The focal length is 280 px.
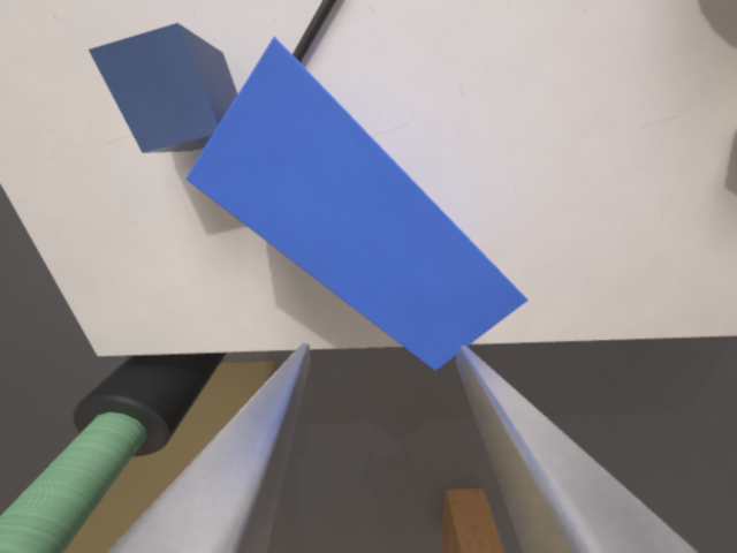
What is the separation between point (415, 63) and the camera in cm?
17.2

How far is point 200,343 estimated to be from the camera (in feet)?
0.851

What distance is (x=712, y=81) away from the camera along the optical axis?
0.178 m

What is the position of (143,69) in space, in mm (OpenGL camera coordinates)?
(-108, 99, -134)

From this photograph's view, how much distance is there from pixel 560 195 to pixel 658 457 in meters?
2.324

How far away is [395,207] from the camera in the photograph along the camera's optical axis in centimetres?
12.7

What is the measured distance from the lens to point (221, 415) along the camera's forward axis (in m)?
1.004

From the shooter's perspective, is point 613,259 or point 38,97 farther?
point 613,259

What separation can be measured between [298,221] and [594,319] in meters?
0.276

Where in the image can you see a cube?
(167, 86)

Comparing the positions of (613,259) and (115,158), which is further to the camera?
(613,259)

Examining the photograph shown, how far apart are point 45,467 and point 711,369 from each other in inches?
136.31

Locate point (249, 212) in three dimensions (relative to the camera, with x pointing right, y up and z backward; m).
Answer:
(-0.054, 0.029, -0.127)

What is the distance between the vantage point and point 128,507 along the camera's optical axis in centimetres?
75.2

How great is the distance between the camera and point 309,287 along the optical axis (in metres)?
0.236

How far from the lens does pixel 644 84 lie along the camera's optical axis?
0.584 ft

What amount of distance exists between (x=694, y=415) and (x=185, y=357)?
2.293 m

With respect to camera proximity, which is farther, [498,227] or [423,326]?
[498,227]

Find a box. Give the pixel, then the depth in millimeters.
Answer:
[349, 213], 127 millimeters
